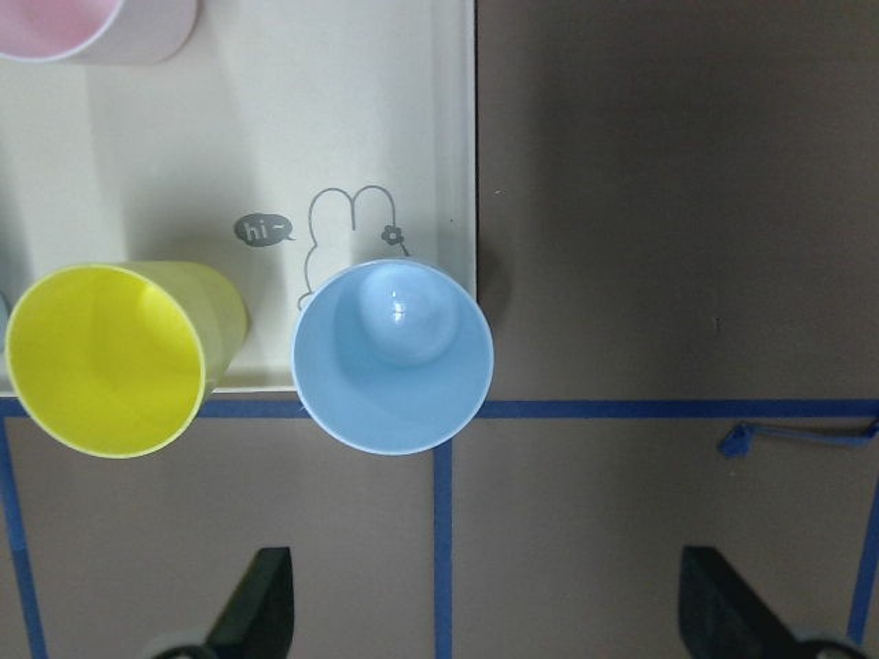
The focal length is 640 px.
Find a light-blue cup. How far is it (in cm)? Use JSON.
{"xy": [394, 354], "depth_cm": 32.0}
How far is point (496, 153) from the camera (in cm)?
30.2
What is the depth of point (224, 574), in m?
0.361
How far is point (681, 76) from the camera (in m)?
0.292
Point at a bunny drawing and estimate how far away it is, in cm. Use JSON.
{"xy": [350, 234], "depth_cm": 31.1}
